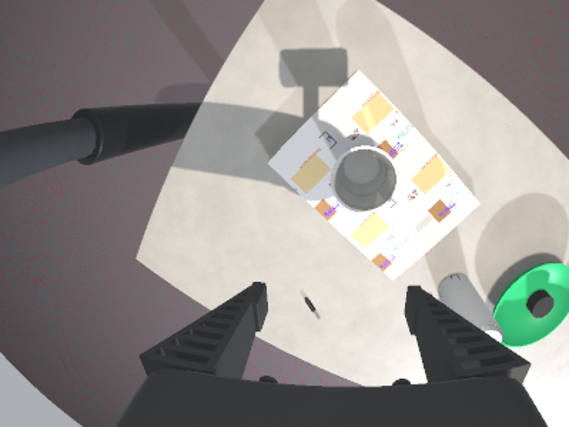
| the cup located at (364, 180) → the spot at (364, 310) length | 21.1 cm. |
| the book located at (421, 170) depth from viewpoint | 36.4 cm. |
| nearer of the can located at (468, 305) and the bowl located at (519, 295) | The can. |
